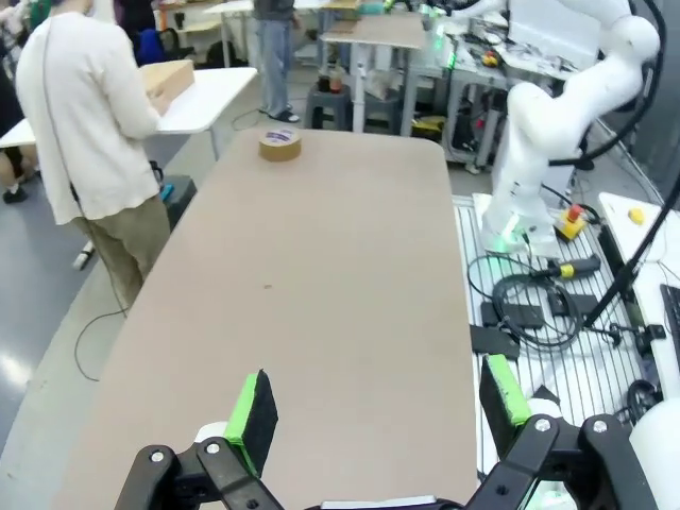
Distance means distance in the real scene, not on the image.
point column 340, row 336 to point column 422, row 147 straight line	63.8 centimetres
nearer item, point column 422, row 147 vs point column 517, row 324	Point column 517, row 324
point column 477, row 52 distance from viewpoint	211.4 centimetres
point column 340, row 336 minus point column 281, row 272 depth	-9.2 centimetres
